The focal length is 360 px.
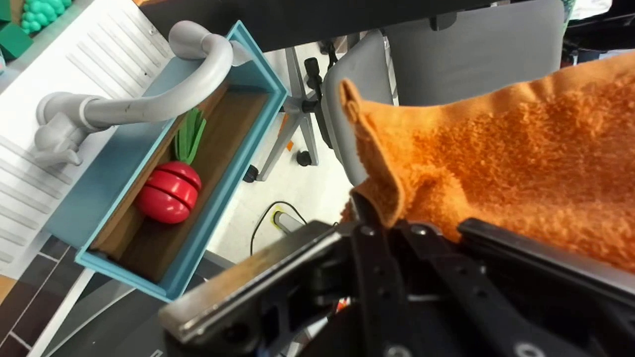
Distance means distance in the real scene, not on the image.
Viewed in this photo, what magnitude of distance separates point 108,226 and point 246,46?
0.219 m

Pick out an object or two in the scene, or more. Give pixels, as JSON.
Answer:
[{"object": "orange towel", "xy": [506, 158]}]

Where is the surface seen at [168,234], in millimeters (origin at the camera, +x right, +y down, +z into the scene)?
(-142, 52, 346)

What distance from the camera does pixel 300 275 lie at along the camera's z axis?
0.107 meters

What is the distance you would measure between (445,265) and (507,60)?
1171 mm

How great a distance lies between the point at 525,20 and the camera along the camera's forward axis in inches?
39.93

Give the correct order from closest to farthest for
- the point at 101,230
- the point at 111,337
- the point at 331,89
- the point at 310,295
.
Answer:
the point at 310,295 < the point at 101,230 < the point at 111,337 < the point at 331,89

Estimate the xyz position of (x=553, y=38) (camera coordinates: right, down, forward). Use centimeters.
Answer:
(66.0, -39.3, 101.9)

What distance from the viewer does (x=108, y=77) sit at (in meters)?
0.406

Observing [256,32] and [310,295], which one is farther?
[256,32]

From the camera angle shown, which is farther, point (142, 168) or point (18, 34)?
point (18, 34)

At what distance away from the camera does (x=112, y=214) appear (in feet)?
0.928

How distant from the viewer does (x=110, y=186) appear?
307 millimetres

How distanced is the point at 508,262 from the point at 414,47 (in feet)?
3.779

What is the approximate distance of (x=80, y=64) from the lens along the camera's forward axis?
0.383 m

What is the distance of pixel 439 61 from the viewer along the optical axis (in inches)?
44.79

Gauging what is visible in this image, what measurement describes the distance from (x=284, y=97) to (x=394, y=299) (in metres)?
0.363

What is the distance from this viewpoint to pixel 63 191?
362 mm
